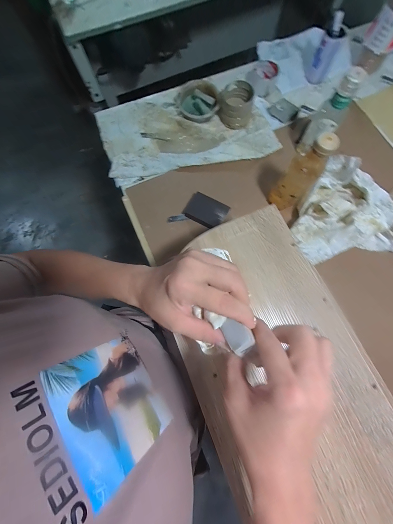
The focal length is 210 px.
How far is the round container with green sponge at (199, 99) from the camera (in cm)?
65.3
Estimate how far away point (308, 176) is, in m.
0.434
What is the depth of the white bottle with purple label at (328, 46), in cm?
63.3
